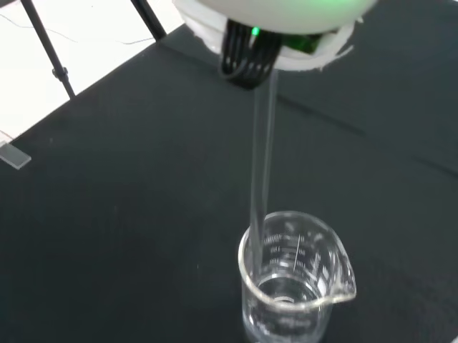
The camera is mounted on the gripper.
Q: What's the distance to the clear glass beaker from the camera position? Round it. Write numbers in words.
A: thirty-three centimetres
